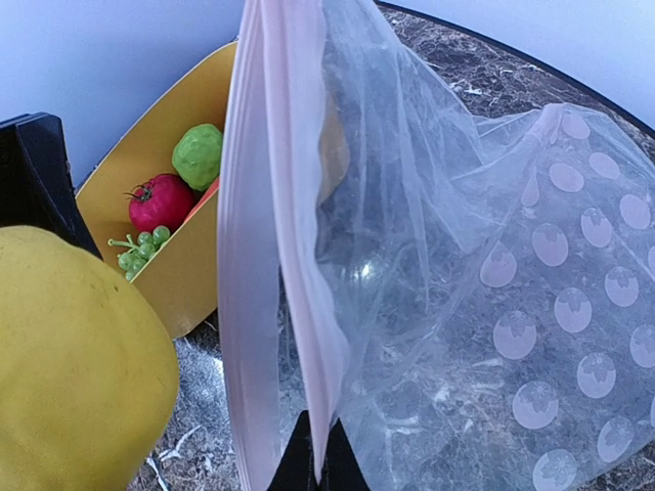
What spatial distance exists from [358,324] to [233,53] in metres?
0.325

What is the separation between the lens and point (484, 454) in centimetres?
19.8

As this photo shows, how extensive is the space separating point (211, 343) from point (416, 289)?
0.201 m

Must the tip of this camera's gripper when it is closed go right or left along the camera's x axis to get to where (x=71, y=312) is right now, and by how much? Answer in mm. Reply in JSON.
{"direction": "left", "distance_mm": 46}

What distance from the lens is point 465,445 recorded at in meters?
0.206

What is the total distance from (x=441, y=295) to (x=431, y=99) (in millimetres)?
215

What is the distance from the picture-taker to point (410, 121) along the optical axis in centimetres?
33.0

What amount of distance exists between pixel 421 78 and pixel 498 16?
14.9cm

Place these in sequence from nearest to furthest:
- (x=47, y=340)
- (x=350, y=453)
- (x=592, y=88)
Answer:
(x=47, y=340), (x=350, y=453), (x=592, y=88)

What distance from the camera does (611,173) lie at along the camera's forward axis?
0.772ft

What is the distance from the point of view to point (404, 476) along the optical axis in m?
0.212

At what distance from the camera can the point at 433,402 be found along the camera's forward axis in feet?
0.753

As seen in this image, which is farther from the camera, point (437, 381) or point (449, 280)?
point (449, 280)

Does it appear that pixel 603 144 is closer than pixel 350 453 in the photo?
No

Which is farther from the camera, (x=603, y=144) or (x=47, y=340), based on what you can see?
(x=603, y=144)

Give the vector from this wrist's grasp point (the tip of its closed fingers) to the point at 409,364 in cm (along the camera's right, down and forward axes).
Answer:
(6.9, 3.8, 15.6)

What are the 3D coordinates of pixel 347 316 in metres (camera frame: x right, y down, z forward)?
(0.024, 0.057, 0.281)

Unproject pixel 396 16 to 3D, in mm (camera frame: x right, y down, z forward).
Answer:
(120, -349, 448)

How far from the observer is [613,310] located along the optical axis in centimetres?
19.7

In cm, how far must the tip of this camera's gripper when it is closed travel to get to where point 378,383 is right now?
17.4

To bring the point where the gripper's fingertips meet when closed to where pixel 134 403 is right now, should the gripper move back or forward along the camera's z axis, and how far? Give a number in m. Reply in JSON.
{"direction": "back", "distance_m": 0.036}

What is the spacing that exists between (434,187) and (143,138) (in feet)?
1.073

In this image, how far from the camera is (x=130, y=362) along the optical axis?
0.200ft

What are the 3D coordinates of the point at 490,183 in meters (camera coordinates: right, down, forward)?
(0.154, -0.056, 0.284)

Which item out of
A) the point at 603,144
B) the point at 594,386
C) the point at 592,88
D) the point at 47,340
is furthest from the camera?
the point at 592,88

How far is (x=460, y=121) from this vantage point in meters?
0.323

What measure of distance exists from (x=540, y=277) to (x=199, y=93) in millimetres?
399
